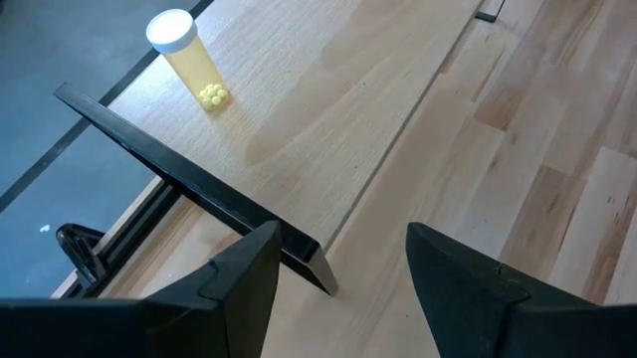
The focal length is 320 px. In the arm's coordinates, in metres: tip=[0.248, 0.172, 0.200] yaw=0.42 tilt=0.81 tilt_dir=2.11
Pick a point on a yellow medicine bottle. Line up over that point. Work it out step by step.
Yellow medicine bottle: at (171, 30)
Spot straight below the gripper: (361, 302)
Offset right in the picture ≈ -0.093 m
Offset up in the picture ≈ 0.120 m
Picture right, in the arm's axes = (cos(yaw), sin(yaw)) = (cos(0.42), sin(0.42)) = (0.913, 0.408)
Picture up, in the arm's axes = (-sin(yaw), cos(yaw)) = (-0.408, 0.913)
Move = offset right * picture right + offset up * picture up = -0.093 * (0.913, 0.408) + 0.120 * (-0.408, 0.913) = (-0.134, 0.072) m
Goal = tip + move = (0.248, 0.172) + (-0.134, 0.072) = (0.114, 0.244) m
Distance to move = sqrt((-0.134)^2 + 0.072^2) = 0.152 m
Lined up before the move (within 0.02 m)? 0.152 >= 0.02, so no
